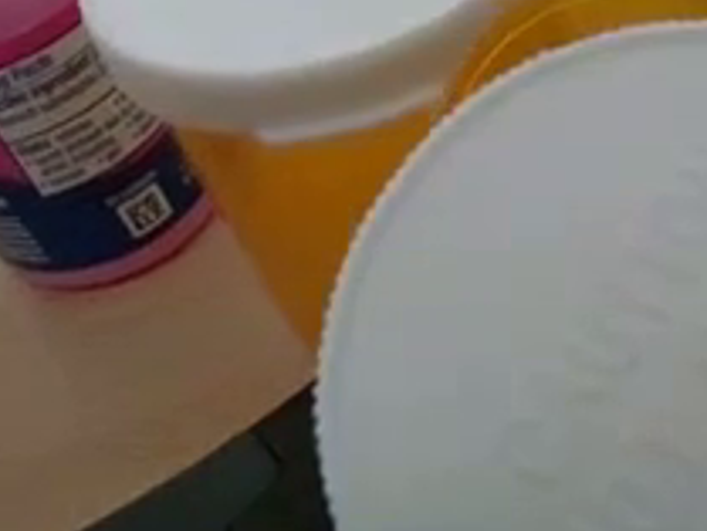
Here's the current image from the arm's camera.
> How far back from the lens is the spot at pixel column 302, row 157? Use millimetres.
around 98mm
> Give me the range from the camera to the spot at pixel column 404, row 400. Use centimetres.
around 6.2cm
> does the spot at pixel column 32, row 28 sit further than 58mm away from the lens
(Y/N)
Y
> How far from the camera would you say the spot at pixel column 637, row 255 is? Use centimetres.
around 6.1cm
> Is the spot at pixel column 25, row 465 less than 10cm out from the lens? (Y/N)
N
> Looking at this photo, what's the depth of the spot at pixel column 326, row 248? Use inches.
around 4.3in
